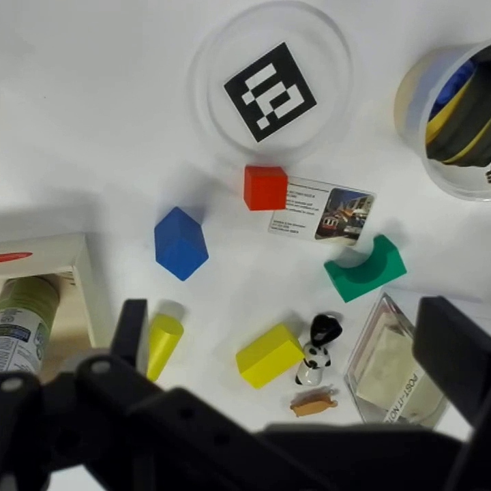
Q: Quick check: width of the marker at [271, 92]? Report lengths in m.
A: about 0.057 m
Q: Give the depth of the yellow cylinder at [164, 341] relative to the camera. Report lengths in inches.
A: about 18.3 in
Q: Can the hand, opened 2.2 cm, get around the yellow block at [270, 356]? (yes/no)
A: no
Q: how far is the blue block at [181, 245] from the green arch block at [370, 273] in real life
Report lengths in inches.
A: about 7.3 in
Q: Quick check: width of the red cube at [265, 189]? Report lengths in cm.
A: about 3.5 cm
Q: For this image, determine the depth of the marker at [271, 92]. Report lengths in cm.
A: about 39.2 cm
